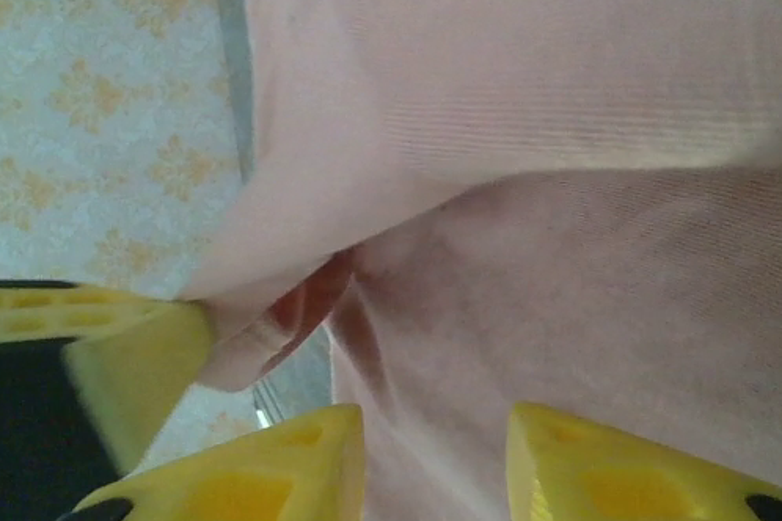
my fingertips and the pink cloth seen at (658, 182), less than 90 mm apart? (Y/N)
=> Y.
